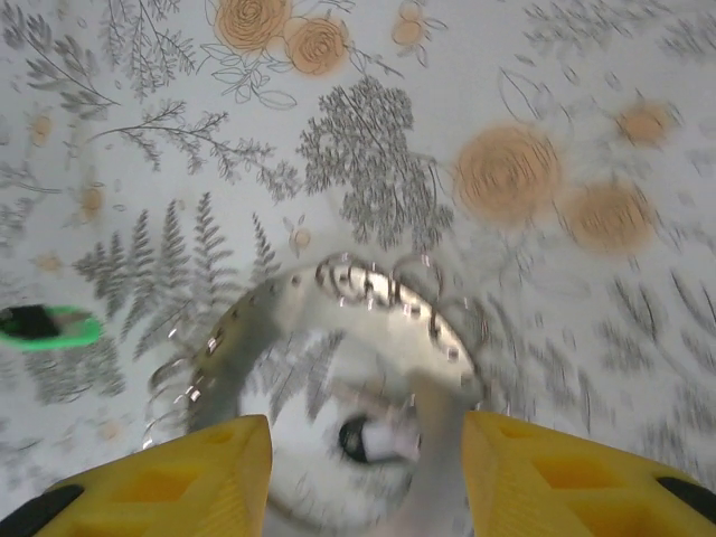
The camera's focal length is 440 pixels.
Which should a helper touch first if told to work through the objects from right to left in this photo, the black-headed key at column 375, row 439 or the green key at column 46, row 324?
the black-headed key
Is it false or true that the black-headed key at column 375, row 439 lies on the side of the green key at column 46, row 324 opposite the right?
false
